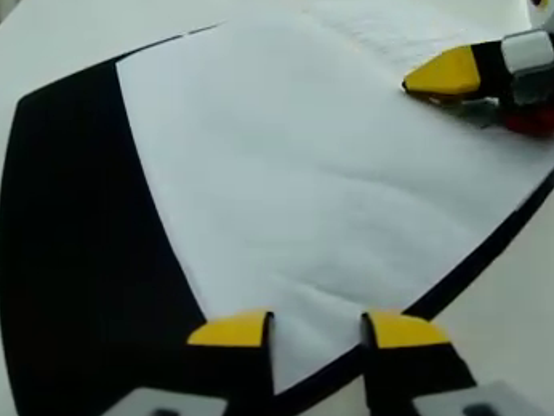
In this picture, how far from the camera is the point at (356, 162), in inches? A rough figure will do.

~7 in.

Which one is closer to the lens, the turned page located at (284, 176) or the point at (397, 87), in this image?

The turned page located at (284, 176).

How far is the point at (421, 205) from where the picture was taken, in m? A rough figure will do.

~0.16 m.

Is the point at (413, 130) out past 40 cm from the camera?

No.

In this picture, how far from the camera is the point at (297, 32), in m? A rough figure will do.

~0.28 m.

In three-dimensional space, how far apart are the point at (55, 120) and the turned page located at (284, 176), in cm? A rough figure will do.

~19 cm.

